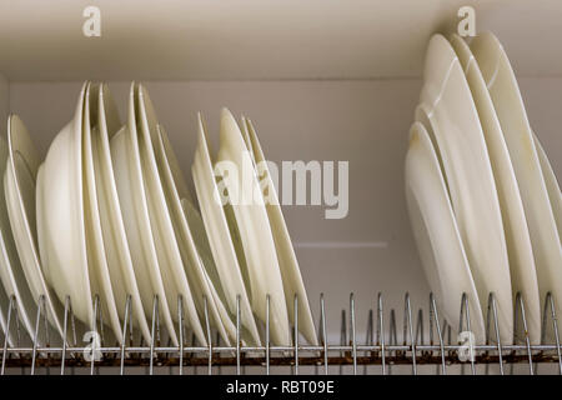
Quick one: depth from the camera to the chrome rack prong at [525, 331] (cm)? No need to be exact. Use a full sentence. Relative to the camera, the chrome rack prong at [525, 331] sits at a depth of 88 cm.
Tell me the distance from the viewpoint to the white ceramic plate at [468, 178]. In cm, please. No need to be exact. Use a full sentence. Measured from the camera, the white ceramic plate at [468, 178] is 89 cm away.
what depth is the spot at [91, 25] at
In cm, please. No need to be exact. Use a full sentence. The spot at [91, 25] is at a depth of 98 cm.
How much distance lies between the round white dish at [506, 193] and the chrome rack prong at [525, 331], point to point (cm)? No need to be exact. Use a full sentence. Measured point to point, the round white dish at [506, 193] and the chrome rack prong at [525, 331] are 11 cm apart.
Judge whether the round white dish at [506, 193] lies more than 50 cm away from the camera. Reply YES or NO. YES
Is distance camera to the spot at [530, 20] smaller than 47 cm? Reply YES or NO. NO
